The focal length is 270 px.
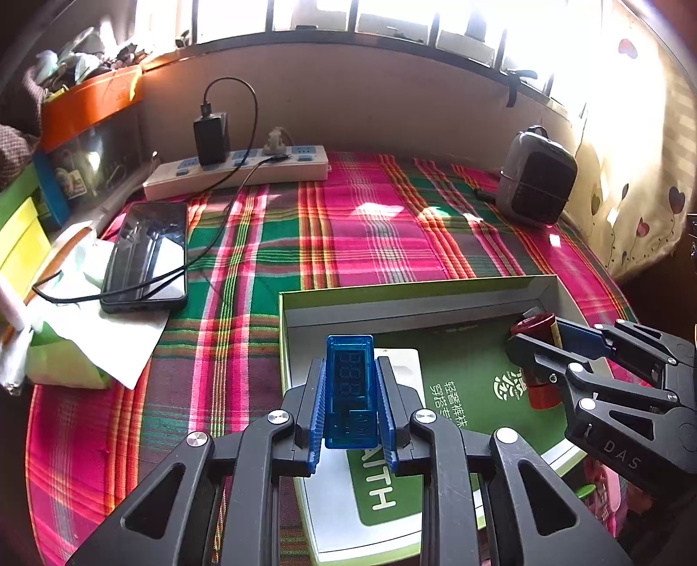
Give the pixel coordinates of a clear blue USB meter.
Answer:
(350, 388)

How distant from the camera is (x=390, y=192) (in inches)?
12.55

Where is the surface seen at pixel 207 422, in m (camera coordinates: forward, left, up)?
(0.128, 0.081, -0.074)

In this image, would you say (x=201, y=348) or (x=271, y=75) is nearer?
(x=201, y=348)

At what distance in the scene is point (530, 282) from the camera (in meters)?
0.192

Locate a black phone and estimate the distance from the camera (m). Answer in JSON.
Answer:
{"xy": [148, 253], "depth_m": 0.183}

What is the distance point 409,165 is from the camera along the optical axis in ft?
1.296

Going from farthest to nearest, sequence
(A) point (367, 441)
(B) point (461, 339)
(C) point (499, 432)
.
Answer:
(B) point (461, 339) > (A) point (367, 441) > (C) point (499, 432)

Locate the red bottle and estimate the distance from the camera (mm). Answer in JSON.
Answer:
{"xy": [534, 327], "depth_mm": 133}

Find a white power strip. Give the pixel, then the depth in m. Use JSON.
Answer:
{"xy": [244, 170], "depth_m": 0.286}

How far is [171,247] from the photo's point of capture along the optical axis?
19.9 centimetres

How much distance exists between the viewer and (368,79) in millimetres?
337

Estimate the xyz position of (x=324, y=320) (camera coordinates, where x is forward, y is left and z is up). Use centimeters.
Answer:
(17.3, 1.5, -1.6)

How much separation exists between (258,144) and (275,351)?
39.9cm

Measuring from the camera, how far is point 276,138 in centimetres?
30.5

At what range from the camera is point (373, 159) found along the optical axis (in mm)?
392

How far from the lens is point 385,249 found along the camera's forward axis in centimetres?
24.1

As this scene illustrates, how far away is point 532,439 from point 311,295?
0.180 metres

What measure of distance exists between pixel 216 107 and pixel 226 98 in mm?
23

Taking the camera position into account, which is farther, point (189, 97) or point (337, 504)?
point (189, 97)

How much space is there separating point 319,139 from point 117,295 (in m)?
0.400

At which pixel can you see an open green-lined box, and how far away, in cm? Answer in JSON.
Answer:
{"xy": [418, 296], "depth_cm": 17.5}
